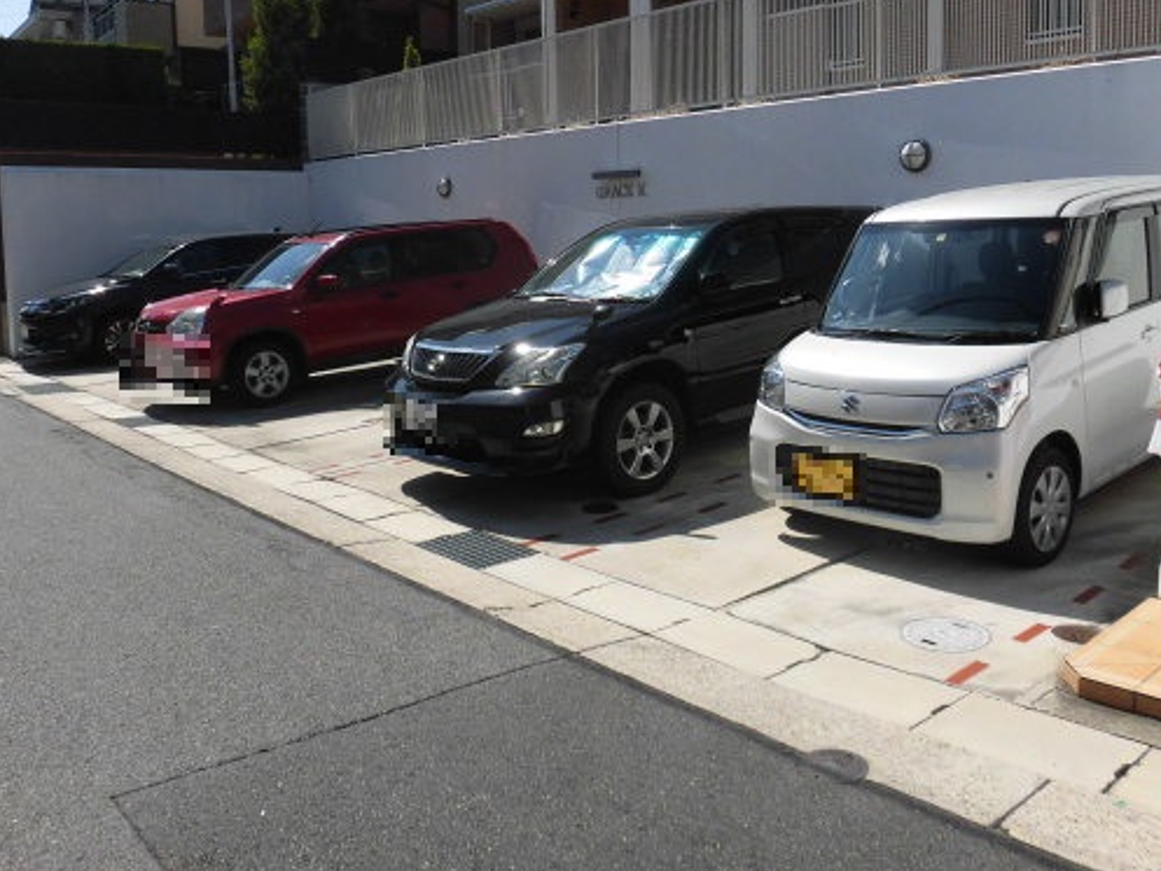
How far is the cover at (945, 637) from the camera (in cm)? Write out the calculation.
Edge pixels: (900, 633), (990, 637)
Physical span ≈ 33.7 cm
Apparent span = √((990 − 900)² + (637 − 633)²) = 90 px
Focal length ≈ 1040 px
Distance = focal length × physical span / apparent span = 1040 × 33.7 / 90 = 389.4 cm
